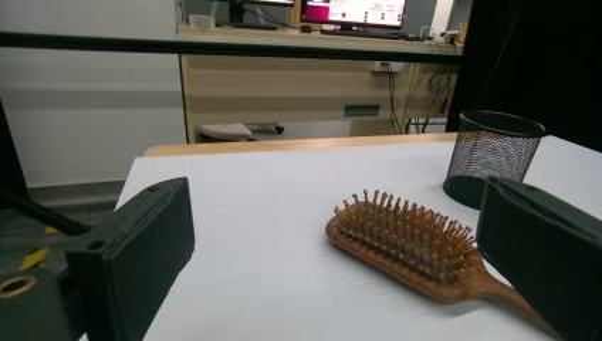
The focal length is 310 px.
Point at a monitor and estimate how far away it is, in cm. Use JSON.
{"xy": [345, 13], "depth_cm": 170.5}
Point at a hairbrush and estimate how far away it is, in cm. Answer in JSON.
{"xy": [402, 237], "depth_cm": 25.6}
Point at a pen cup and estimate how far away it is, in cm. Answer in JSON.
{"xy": [500, 137], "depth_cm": 32.3}
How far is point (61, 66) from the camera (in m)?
1.134
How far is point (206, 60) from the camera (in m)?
1.323
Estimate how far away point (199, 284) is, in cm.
22.9
